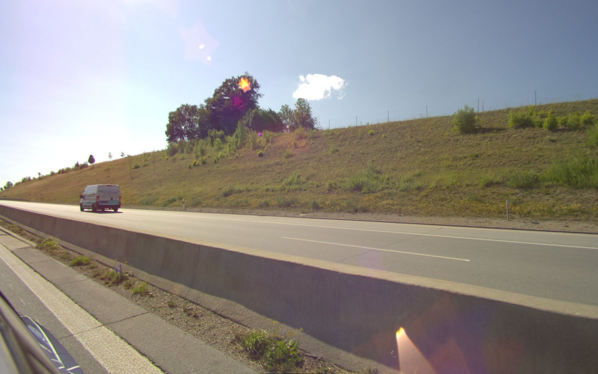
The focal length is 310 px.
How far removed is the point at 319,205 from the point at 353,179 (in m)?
4.03

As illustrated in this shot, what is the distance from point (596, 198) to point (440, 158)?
33.8 ft

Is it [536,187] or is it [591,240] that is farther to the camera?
[536,187]

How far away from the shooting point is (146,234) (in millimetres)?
12300

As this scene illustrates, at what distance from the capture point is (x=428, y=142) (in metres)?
28.1

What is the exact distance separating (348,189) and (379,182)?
7.74ft

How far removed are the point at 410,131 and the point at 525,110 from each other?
395 inches

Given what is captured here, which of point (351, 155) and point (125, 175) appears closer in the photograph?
point (351, 155)

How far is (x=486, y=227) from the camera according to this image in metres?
13.5

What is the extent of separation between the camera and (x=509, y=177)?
17.7m

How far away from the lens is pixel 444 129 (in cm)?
3035

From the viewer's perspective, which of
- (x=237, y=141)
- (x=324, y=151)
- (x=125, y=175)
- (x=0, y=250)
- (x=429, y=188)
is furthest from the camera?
(x=125, y=175)

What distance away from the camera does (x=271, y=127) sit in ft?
248

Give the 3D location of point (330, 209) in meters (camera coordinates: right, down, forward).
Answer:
(2.51, 1.61, 21.54)

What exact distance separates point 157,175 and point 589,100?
62.5 metres

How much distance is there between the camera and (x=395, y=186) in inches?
848

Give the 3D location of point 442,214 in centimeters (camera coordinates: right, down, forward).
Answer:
(791, 149, 1657)

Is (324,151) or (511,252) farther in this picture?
(324,151)

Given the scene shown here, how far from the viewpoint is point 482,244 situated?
9.03m

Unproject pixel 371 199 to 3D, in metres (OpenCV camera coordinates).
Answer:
(5.19, 0.88, 21.07)

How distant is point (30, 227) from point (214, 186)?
84.9 feet

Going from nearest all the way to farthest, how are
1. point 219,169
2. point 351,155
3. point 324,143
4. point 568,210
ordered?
point 568,210 < point 351,155 < point 324,143 < point 219,169

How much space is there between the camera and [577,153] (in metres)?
16.9
